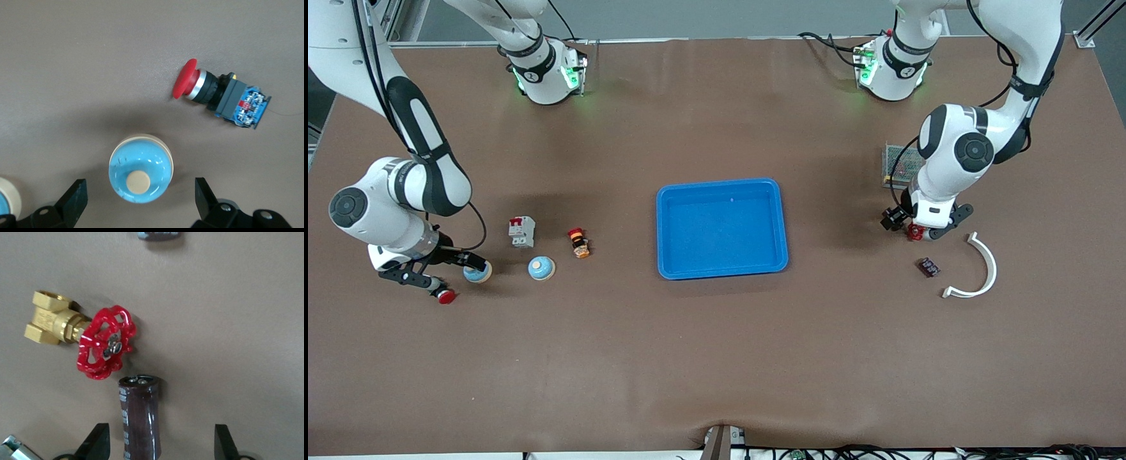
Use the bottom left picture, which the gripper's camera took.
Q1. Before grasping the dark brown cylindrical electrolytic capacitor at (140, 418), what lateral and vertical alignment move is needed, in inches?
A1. left by 0.6 inches and up by 0.4 inches

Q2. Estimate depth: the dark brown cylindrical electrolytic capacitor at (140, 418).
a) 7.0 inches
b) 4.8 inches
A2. a) 7.0 inches

